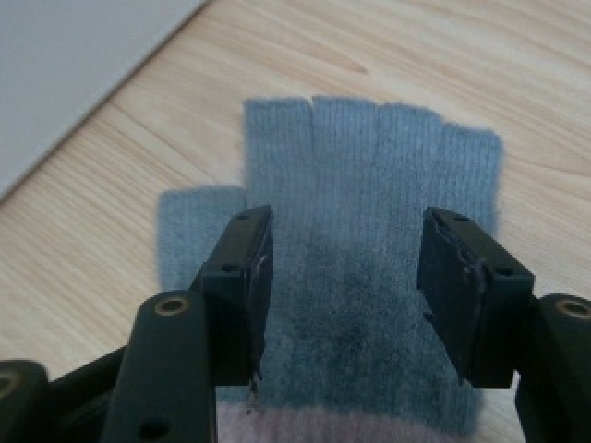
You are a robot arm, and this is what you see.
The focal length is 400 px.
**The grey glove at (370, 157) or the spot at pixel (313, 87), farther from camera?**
the spot at pixel (313, 87)

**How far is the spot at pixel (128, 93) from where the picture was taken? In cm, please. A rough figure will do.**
16 cm

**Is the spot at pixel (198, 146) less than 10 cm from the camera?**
no

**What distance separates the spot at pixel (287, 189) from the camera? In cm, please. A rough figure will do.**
13 cm

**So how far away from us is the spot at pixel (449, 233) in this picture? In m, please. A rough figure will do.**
0.09 m

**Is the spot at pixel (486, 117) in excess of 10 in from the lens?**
no

